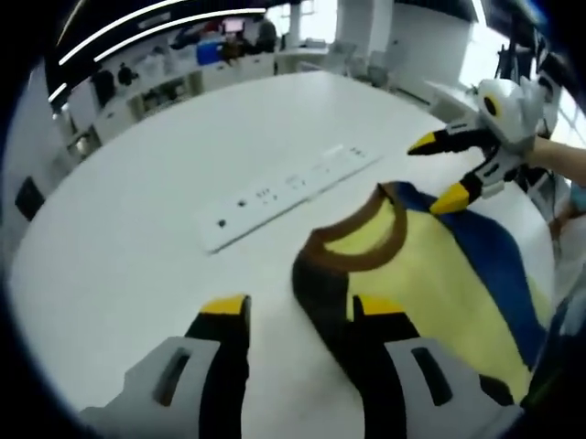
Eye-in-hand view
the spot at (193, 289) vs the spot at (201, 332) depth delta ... 0.092m
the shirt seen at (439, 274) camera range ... 0.167m
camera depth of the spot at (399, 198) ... 0.232m
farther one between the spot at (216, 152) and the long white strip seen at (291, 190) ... the spot at (216, 152)
